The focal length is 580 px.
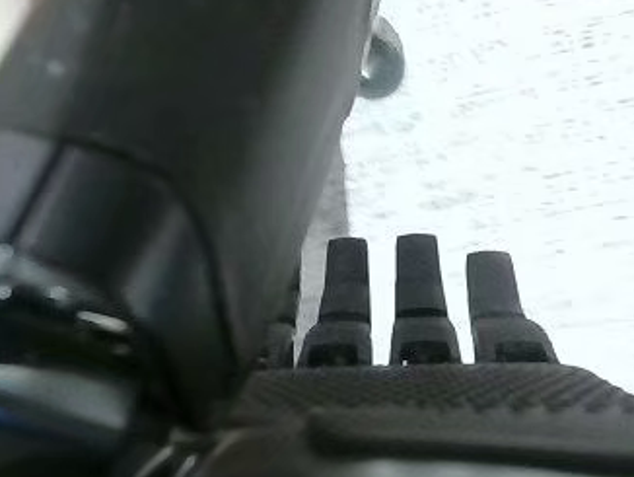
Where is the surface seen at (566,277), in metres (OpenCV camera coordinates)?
(0.247, 0.038, 0.574)

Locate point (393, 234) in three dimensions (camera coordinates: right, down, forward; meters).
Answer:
(0.078, -0.004, 0.590)

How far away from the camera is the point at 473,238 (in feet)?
1.91

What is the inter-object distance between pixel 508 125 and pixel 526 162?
0.04 meters

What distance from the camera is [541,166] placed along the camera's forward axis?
56.2cm

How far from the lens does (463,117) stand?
0.56 meters

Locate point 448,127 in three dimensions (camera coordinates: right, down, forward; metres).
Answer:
(0.129, -0.109, 0.567)

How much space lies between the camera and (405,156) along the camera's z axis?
1.893 ft

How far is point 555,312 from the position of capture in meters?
0.58

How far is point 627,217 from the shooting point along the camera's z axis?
55.8cm

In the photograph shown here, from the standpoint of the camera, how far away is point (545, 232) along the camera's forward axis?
0.57 metres

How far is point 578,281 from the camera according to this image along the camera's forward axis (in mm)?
573

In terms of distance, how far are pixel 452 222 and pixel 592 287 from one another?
150mm

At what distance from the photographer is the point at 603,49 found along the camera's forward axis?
53.8 centimetres

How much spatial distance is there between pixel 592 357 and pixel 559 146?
0.21 metres
